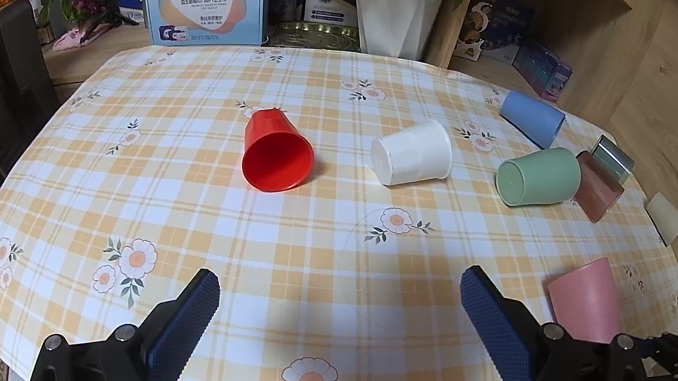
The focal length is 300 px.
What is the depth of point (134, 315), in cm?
17.9
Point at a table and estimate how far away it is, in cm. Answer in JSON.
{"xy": [194, 211], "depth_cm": 25.4}
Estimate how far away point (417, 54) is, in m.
0.526
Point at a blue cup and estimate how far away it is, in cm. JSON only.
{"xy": [533, 117], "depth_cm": 40.2}
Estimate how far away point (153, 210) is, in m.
0.246
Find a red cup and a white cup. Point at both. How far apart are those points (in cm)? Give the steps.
Red cup: at (277, 153), depth ≈ 30.0 cm
White cup: at (411, 158), depth ≈ 27.7 cm
Offset across the image ≈ 13.1 cm
Depth offset = 30.0 - 27.7 = 2.3 cm
Distance = √(offset across the image² + depth offset²) = √(13.1² + 2.3²) = 13.3 cm
